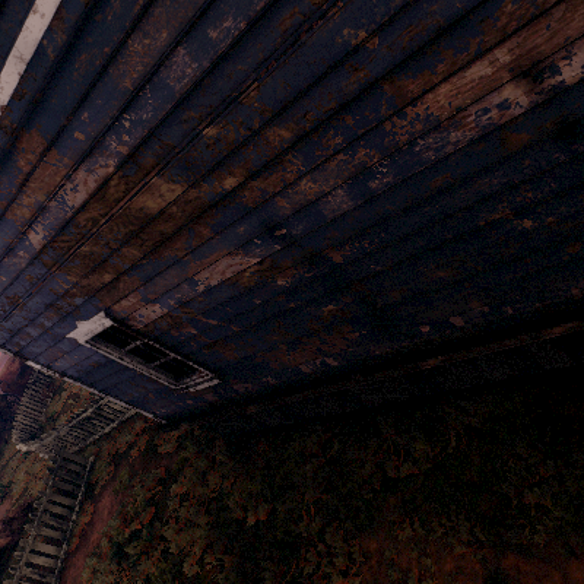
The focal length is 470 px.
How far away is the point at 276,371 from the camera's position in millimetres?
5608

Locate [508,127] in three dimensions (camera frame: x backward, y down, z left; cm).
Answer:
(-246, -92, -121)

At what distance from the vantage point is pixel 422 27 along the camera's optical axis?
2102 millimetres

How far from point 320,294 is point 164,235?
141 centimetres

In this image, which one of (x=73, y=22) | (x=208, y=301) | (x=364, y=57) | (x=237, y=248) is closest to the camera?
(x=364, y=57)

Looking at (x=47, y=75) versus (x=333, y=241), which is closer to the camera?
(x=47, y=75)

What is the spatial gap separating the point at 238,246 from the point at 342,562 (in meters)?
4.04

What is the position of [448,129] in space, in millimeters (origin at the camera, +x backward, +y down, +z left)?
(-2540, -936, -898)

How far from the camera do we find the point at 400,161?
2.79 meters

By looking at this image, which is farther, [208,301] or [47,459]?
[47,459]

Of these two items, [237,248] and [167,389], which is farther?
[167,389]

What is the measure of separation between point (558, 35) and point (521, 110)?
1.33 ft

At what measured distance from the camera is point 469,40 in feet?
6.92

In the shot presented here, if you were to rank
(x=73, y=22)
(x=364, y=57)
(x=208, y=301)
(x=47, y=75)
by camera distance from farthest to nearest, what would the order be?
1. (x=208, y=301)
2. (x=47, y=75)
3. (x=73, y=22)
4. (x=364, y=57)

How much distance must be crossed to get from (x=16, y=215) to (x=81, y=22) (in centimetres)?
215

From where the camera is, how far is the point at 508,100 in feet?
7.61

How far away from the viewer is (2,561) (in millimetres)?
13143

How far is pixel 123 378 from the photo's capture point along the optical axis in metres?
6.75

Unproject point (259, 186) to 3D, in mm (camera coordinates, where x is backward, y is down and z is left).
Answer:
(-3200, -750, 223)

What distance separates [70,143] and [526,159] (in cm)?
298

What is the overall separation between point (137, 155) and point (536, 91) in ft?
8.23

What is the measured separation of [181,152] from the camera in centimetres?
307

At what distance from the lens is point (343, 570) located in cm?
567
